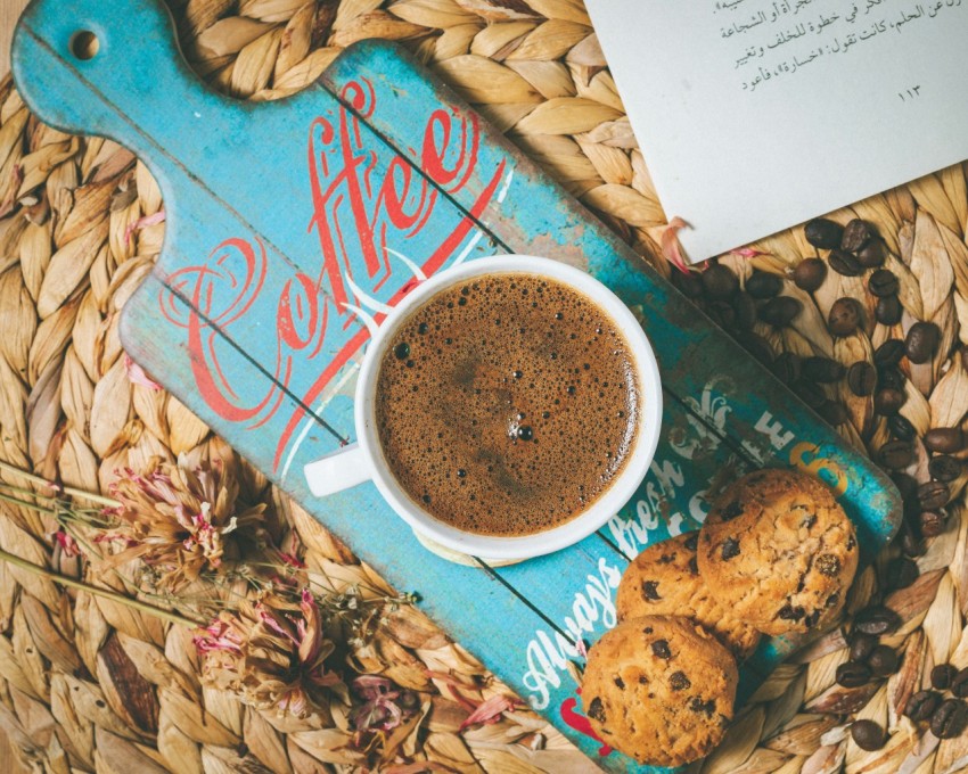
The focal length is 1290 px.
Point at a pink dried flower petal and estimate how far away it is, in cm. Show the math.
Position in the image: (491, 710)
Opposite edges: (460, 725), (515, 699)
Size in the image = √((515 − 460)² + (725 − 699)²) = 61 px
Real size ≈ 1.8 cm
Depth = focal length × real size / size in the image = 1290 × 1.8 / 61 = 38.1 cm
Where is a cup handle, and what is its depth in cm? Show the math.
Position in the image: (338, 470)
Opposite edges: (306, 483), (369, 459)
Size in the image = √((369 − 306)² + (483 − 459)²) = 67 px
Real size ≈ 1.8 cm
Depth = focal length × real size / size in the image = 1290 × 1.8 / 67 = 34.7 cm
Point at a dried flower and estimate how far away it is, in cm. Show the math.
Position in the image: (179, 521)
Opposite edges: (100, 537), (261, 516)
Size in the image = √((261 − 100)² + (537 − 516)²) = 162 px
Real size ≈ 4.8 cm
Depth = focal length × real size / size in the image = 1290 × 4.8 / 162 = 38.2 cm
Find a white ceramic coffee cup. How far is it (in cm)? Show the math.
Position in the image: (411, 511)
Opposite edges: (309, 484), (657, 368)
Size in the image = √((657 − 309)² + (484 − 368)²) = 367 px
Real size ≈ 9.6 cm
Depth = focal length × real size / size in the image = 1290 × 9.6 / 367 = 33.7 cm
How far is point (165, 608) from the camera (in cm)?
39.8
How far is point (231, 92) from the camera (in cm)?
38.9
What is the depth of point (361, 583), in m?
0.391
